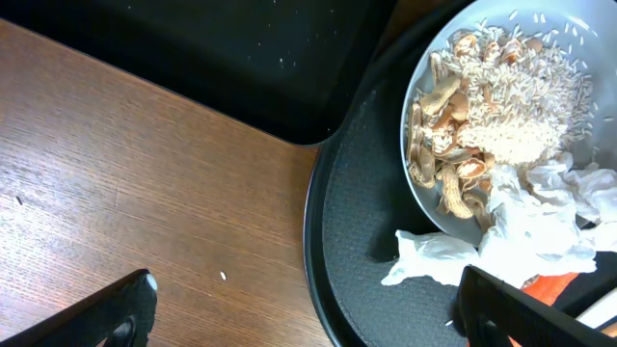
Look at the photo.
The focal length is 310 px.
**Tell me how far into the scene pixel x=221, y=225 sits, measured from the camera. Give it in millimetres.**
~238 millimetres.

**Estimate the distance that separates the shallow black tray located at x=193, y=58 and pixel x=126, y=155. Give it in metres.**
~0.084 metres.

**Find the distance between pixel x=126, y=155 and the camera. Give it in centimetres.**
~22.1 centimetres.

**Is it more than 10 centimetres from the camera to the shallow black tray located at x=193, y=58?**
Yes.

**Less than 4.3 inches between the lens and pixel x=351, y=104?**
No.

